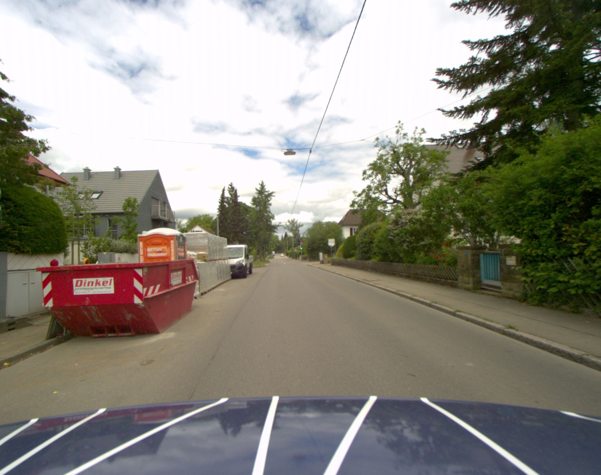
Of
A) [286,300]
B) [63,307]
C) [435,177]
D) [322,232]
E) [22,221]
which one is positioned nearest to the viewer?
[63,307]

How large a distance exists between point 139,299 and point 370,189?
850 inches

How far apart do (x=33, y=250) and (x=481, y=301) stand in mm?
11527

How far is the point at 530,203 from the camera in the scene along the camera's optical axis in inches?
264

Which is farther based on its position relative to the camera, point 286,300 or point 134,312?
point 286,300

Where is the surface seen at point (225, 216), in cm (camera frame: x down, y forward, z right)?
(-385, 5410, -1441)

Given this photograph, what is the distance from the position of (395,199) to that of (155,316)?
22.7 metres

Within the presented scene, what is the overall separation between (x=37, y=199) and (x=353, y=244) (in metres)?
24.0

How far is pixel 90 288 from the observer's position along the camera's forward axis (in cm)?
452

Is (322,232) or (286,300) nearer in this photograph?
(286,300)

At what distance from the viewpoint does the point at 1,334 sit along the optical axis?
4957mm

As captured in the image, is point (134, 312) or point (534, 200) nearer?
point (134, 312)

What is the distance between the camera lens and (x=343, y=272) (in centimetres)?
2051

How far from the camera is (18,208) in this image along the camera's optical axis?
614 cm

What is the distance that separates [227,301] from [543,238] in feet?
27.8

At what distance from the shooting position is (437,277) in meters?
11.3

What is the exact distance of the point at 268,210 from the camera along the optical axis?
36633 millimetres

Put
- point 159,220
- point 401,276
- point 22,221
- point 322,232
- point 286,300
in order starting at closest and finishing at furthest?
1. point 22,221
2. point 286,300
3. point 401,276
4. point 159,220
5. point 322,232

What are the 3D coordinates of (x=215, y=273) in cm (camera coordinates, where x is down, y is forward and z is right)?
(167, 1294, -394)

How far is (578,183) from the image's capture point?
19.6 feet

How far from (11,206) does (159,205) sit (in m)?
28.3

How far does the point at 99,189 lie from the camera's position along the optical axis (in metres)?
28.9

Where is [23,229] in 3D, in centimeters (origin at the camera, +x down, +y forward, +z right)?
(-18, 618, -644)
